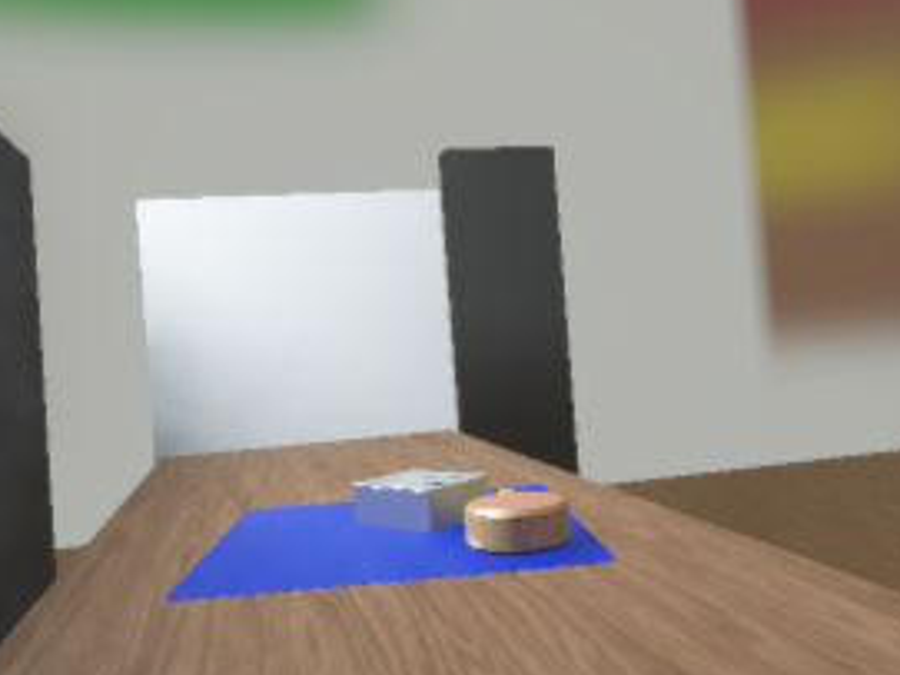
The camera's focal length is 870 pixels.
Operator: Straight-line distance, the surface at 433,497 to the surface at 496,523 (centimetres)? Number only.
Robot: 12
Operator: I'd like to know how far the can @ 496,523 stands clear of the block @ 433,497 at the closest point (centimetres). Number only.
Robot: 6
